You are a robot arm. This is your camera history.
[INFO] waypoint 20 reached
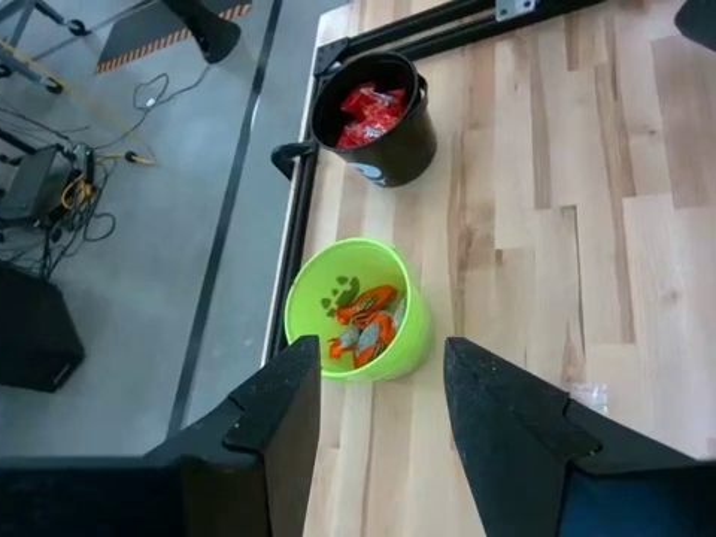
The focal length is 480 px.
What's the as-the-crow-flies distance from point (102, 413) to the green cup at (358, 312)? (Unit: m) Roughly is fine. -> 1.9 meters
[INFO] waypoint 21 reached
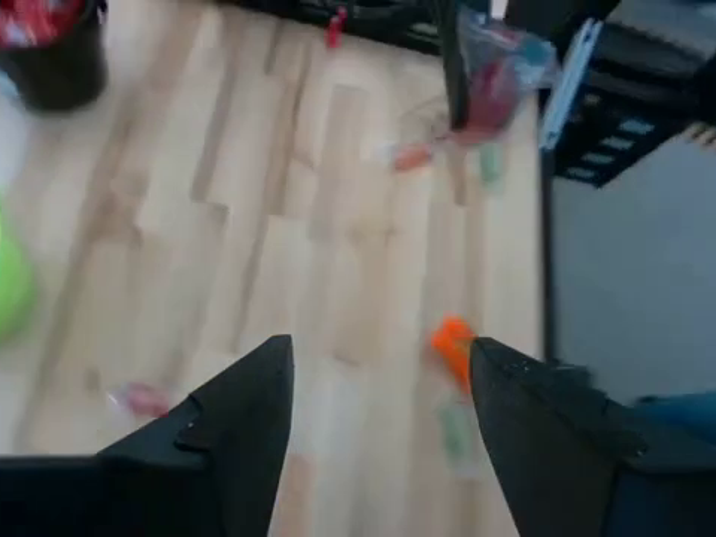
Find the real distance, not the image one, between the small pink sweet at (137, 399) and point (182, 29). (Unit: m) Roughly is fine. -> 0.4 meters
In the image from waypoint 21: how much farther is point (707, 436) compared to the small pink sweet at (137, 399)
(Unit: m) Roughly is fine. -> 0.6 meters
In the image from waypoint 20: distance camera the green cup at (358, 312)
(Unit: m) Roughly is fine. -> 0.6 meters
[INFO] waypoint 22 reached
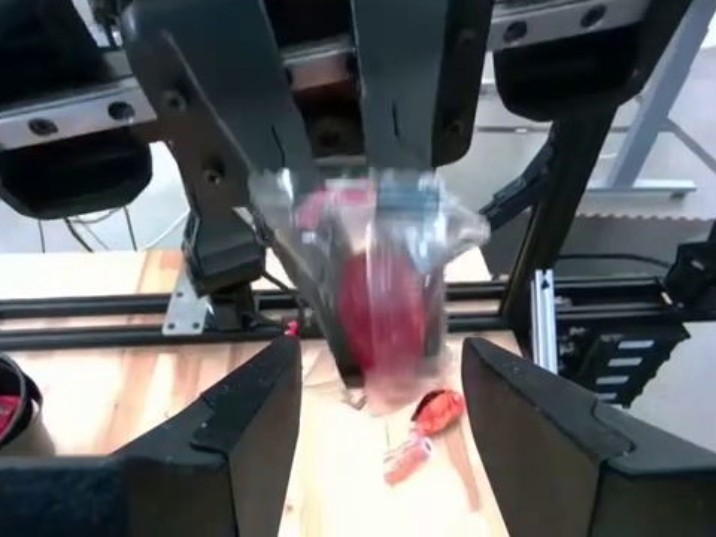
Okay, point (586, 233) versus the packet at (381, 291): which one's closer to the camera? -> the packet at (381, 291)
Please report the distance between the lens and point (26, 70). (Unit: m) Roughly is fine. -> 0.1 meters
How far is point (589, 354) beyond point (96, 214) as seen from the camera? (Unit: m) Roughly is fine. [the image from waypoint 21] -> 1.0 meters
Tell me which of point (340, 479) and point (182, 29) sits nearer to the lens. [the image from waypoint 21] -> point (340, 479)
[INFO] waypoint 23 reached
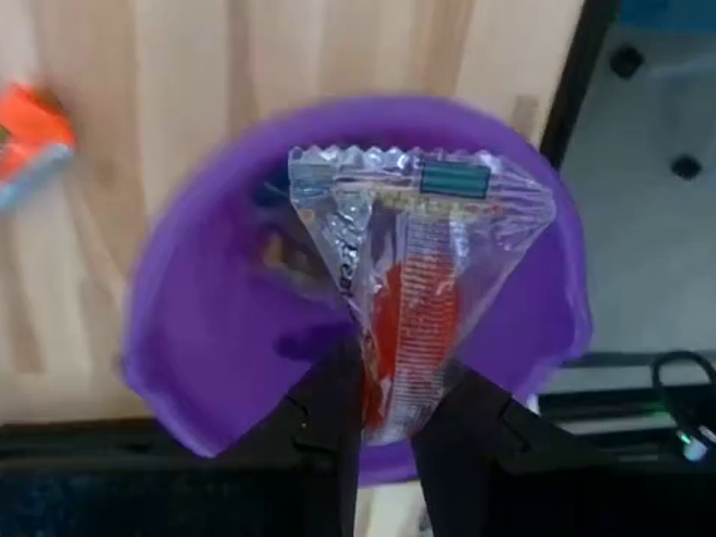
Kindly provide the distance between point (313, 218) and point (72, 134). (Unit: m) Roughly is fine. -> 0.2 meters
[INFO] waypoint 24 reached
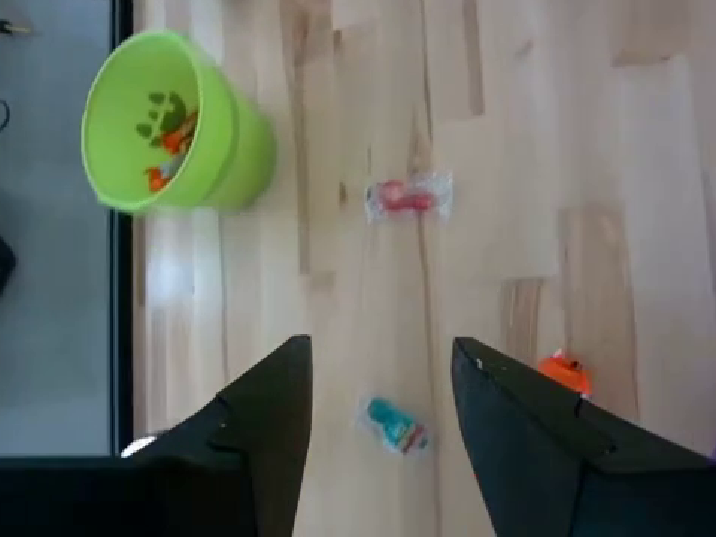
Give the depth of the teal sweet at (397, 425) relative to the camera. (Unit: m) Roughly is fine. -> 0.4 meters
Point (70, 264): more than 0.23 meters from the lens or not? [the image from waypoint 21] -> yes
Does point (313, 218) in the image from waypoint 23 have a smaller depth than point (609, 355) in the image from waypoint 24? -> yes
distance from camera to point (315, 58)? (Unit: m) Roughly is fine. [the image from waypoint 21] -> 0.6 meters
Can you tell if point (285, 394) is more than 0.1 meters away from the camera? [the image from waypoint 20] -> no
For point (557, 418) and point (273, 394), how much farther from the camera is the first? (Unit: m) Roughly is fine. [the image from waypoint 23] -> 0.2 meters
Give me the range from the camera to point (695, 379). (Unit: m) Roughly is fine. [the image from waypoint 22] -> 1.6 meters
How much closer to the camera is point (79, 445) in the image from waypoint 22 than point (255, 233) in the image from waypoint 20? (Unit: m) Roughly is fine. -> 1.5 meters
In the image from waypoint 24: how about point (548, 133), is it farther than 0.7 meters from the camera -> no
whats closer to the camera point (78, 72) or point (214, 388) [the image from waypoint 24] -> point (214, 388)
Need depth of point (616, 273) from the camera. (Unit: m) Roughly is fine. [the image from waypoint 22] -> 0.7 meters
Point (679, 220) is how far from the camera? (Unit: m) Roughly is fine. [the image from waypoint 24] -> 0.3 meters
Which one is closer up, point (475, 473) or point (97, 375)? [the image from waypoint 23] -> point (475, 473)
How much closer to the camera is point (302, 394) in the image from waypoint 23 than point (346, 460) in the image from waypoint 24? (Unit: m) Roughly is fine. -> 0.3 meters
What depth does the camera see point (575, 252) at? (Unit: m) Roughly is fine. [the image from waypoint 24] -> 0.3 meters
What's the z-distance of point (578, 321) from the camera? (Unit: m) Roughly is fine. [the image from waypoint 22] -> 0.7 meters
